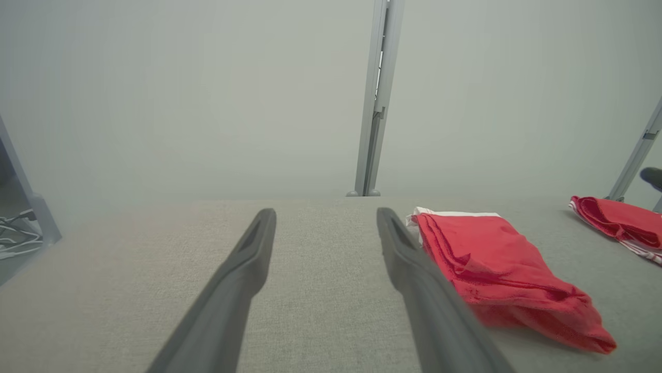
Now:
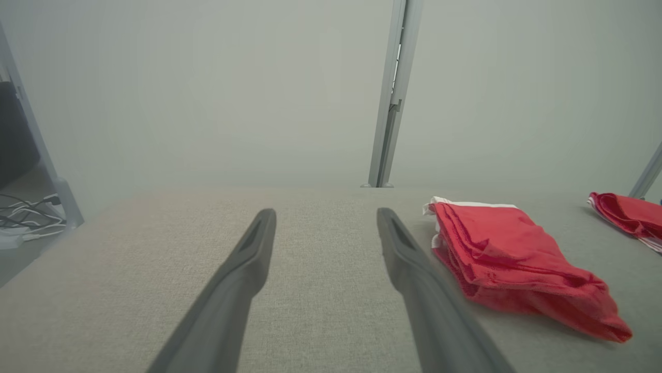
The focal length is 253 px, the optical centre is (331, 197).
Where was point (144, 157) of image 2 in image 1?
[123, 169]
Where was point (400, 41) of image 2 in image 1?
[382, 49]
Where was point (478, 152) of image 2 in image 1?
[462, 157]
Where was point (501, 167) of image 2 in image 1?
[485, 170]
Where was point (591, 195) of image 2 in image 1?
[573, 198]
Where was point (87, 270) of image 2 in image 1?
[54, 297]
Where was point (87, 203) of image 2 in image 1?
[64, 219]
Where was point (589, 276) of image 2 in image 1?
[572, 289]
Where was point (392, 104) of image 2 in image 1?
[375, 112]
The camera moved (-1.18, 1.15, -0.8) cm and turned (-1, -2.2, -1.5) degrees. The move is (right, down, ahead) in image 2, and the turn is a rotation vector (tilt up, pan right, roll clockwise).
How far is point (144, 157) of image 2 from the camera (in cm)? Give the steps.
In image 1: (123, 169)
Lens distortion: too large to triangulate
Estimated depth ≈ 72.3 cm
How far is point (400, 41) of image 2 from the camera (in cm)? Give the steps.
In image 1: (382, 49)
Lens distortion: small
Without the rotation = (382, 49) rotated by (1, 2.2, 1.5) degrees = (397, 43)
Disparity in x = 397 − 400 = -3 px, too small to triangulate
Estimated depth ≈ 66.2 cm
